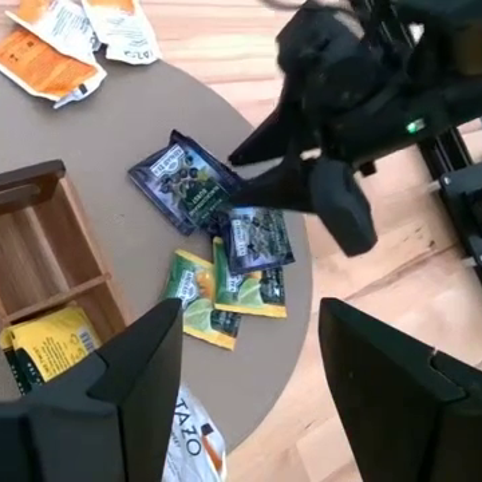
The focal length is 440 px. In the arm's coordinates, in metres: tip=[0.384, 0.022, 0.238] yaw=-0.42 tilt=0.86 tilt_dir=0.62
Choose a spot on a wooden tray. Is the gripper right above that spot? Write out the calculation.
Wooden tray: at (30, 273)
Spot straight below the gripper: (57, 377)
Offset right in the picture ≈ -0.029 m
Offset up in the picture ≈ 0.069 m
Picture right, in the arm's axes = (cos(yaw), sin(yaw)) = (cos(-0.42), sin(-0.42)) = (0.913, -0.408)
Picture up, in the arm's axes = (-sin(yaw), cos(yaw)) = (0.408, 0.913)
Move = offset right * picture right + offset up * picture up = -0.029 * (0.913, -0.408) + 0.069 * (0.408, 0.913) = (0.002, 0.075) m
Target = tip + move = (0.384, 0.022) + (0.002, 0.075) = (0.386, 0.097) m
Distance to move = sqrt(0.002^2 + 0.075^2) = 0.075 m
Lined up (within 0.02 m)? 0.075 >= 0.02, so no
